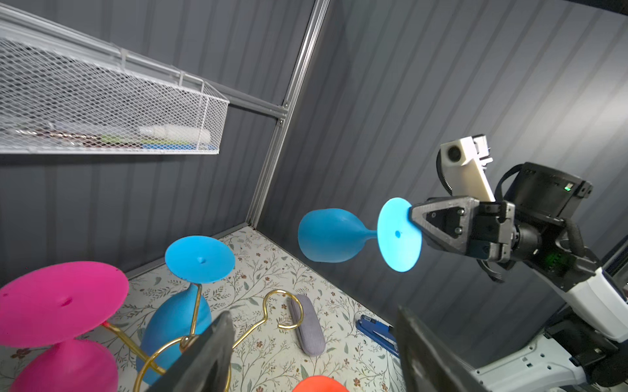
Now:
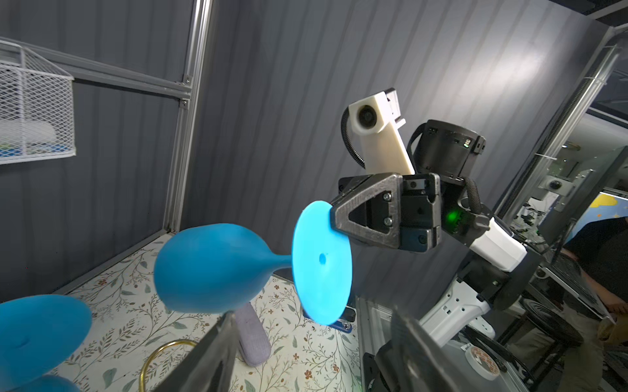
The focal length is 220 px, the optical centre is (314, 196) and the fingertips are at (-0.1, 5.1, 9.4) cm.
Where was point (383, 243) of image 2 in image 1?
[450, 244]
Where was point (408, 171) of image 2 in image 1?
[488, 198]
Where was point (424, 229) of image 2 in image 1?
[489, 242]
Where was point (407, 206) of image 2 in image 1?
[479, 224]
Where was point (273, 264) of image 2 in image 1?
[364, 234]
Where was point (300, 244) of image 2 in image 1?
[383, 222]
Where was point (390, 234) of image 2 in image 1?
[458, 239]
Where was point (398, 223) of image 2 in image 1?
[467, 234]
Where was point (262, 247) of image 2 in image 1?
[359, 224]
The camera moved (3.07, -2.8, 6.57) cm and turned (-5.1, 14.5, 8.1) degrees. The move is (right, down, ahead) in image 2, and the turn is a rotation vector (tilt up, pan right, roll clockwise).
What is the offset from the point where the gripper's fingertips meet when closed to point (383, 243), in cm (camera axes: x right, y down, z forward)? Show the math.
Match in image 1: (450, 244)
Lens distortion: small
With the camera's turn undone = (450, 244) rotated by (5.1, -14.5, -8.1) degrees = (385, 206)
Disparity in y = 206 - 243 = -37 px
Pixels from centre = 206 - 196 = 10 px
Depth = (focal length * move down - pixels from centre * move ahead) / disparity = (220 * (-2.8) - 10 * 6.57) / (-37) = (-616 - 65.7) / (-37) = -681.7 / (-37) = 18.4 cm
Right of the camera: about 5.8 cm
Down from the camera: about 3.7 cm
Offset = (right, down, depth) - fingertips = (5.8, 3.7, 18.4) - (-0.1, 5.1, 9.4) = (5.9, -1.4, 9.0) cm
Between the fingers? no
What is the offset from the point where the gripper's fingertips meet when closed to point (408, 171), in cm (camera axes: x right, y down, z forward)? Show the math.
Match in image 1: (488, 198)
Lens distortion: small
With the camera's turn undone = (488, 198) rotated by (5.1, -14.5, -8.1) degrees = (410, 162)
Disparity in y = 162 - 171 = -9 px, too small to triangulate
Estimated depth: about 22.4 cm
Right of the camera = (x - centre x) * depth / focal length = (408 - 314) * 22.4 / 220 = 9.6 cm
Down from the camera = (y - centre y) * depth / focal length = (171 - 196) * 22.4 / 220 = -2.5 cm
Offset = (right, down, depth) - fingertips = (9.6, -2.5, 22.4) - (-0.1, 5.1, 9.4) = (9.7, -7.6, 13.0) cm
Between the fingers? no
